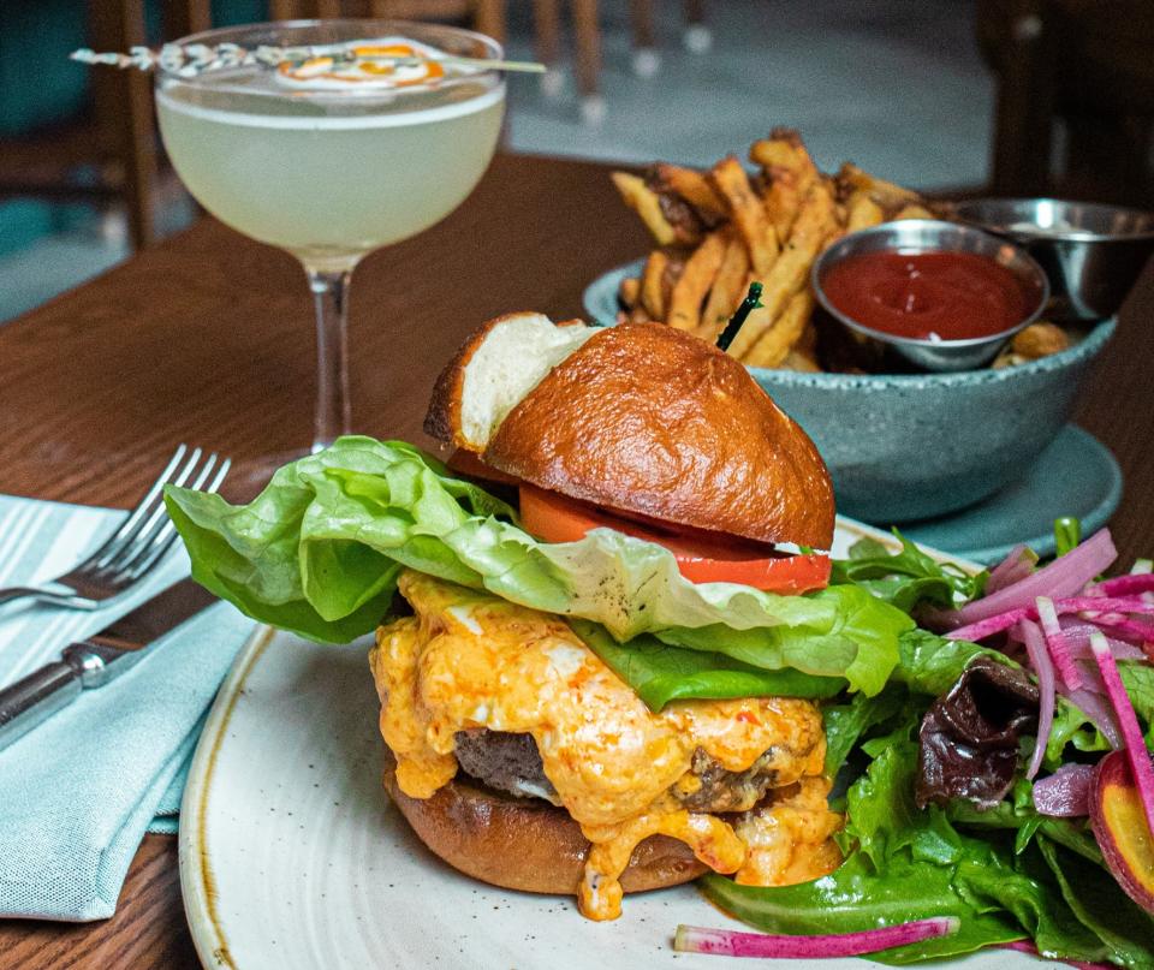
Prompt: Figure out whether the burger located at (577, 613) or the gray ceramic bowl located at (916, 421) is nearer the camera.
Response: The burger is closer.

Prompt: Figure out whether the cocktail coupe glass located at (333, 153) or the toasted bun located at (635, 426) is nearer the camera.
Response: The toasted bun is closer.

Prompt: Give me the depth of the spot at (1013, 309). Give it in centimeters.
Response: About 65.6 centimeters from the camera.

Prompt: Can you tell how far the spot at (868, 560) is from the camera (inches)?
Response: I'd say 23.0 inches.

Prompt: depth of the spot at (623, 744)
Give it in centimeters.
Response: I'd estimate 49.0 centimeters.

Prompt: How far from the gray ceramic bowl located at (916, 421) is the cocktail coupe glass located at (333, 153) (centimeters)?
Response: ~19.0 centimeters

